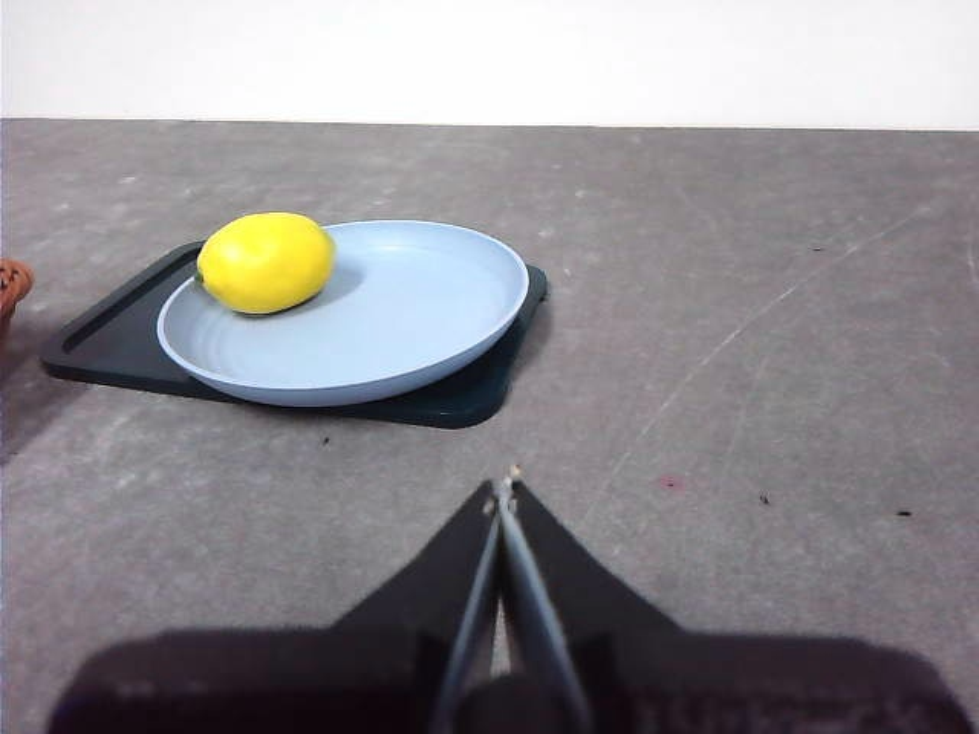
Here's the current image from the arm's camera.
The photo places the black tray at a depth of 414 mm.
The width of the lemon is 72 mm.
